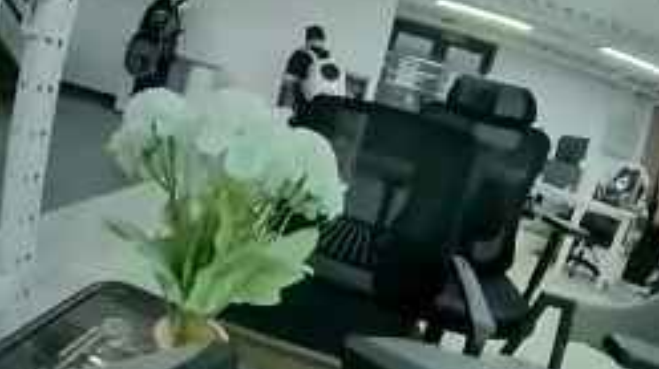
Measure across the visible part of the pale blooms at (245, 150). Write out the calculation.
Actual span ~ 13.6 cm
Opposite edges: (116, 134), (332, 162)
Span in pixels = sqrt((332 - 116)**2 + (162 - 134)**2) = 218 px
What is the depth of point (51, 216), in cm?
142.7
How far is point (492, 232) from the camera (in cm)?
138.5
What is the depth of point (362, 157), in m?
1.084
